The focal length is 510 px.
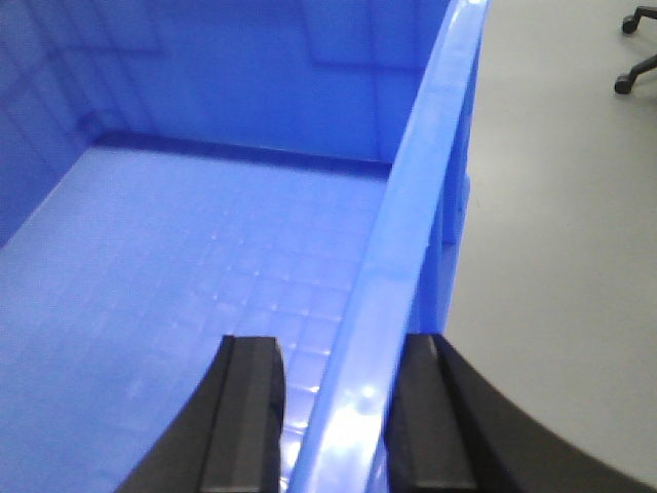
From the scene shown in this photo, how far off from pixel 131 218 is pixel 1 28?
136mm

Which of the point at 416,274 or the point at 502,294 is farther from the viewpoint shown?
the point at 502,294

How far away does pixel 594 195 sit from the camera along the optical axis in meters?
1.119

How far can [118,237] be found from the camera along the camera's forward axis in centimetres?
35.0

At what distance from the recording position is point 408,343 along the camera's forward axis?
0.113 meters

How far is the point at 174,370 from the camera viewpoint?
28.5 cm

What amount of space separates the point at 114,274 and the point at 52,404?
0.081 meters

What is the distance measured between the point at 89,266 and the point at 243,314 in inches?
5.22

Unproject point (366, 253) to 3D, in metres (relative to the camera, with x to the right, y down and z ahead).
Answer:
(0.011, 0.007, 0.140)

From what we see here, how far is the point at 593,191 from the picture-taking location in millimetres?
1124

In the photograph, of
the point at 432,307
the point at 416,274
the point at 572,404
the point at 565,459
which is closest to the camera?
the point at 565,459

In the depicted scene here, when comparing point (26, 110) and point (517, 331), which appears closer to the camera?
point (26, 110)

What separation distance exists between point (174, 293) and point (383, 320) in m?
0.245

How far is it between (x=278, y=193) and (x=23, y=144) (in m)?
0.197

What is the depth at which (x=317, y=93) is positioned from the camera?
0.353 metres

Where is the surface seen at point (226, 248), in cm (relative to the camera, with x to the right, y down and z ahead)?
(-6.9, 1.3, 34.3)

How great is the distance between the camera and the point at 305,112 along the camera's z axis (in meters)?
0.322

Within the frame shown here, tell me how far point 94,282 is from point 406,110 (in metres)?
0.227

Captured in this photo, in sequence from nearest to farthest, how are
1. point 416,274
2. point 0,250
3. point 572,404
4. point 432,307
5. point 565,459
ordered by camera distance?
point 565,459, point 416,274, point 432,307, point 0,250, point 572,404

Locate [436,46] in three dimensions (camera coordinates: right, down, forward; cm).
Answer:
(3.6, -6.0, 16.9)

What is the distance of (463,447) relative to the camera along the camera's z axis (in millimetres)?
84

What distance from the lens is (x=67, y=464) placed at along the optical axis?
286mm
